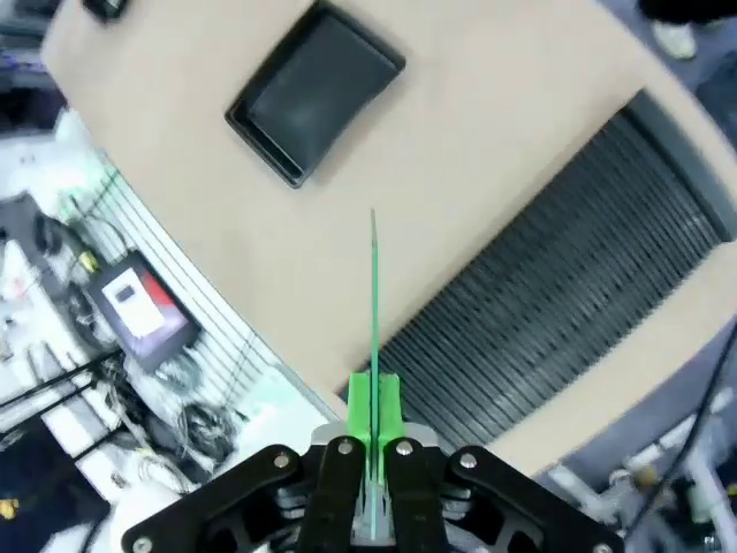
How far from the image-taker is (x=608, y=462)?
1.314m

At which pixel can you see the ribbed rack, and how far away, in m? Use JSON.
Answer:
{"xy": [553, 312], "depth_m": 0.402}

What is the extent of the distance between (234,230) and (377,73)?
0.895ft

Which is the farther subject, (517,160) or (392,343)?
(392,343)

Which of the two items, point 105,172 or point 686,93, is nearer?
point 686,93

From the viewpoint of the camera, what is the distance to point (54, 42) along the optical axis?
22.25 inches

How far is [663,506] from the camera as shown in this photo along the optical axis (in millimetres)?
1204

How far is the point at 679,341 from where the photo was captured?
0.376m

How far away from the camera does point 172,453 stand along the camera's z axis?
2.923ft

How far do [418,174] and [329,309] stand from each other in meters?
0.197

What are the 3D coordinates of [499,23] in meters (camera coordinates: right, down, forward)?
(0.140, -0.279, 0.358)

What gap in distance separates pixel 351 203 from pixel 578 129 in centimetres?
26.5

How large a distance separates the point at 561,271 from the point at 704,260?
179 mm

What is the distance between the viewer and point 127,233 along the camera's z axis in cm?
78.5

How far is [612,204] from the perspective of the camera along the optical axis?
35.4 centimetres

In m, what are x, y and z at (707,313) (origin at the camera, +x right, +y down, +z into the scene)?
(0.390, 0.030, 0.356)

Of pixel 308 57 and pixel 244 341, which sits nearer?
pixel 308 57

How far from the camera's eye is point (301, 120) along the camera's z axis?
458mm
